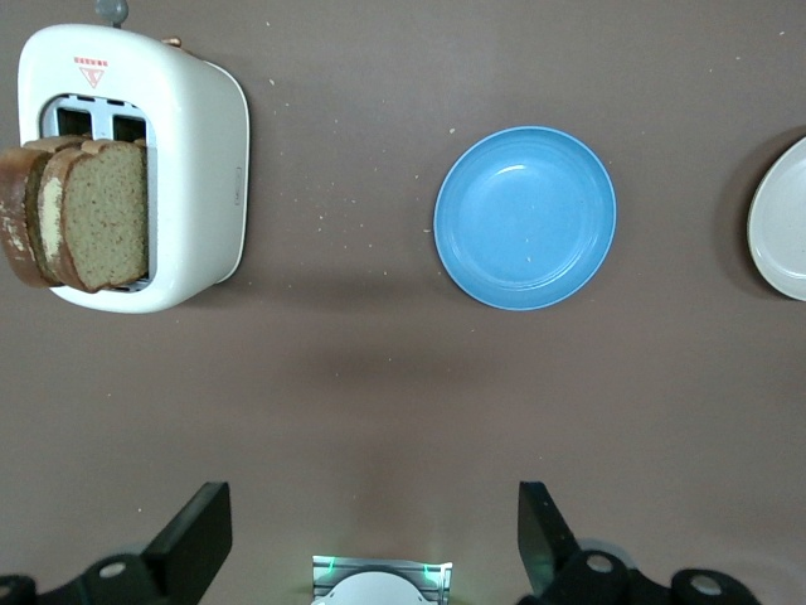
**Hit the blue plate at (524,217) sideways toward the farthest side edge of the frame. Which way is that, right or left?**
left

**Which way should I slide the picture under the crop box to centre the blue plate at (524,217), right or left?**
left

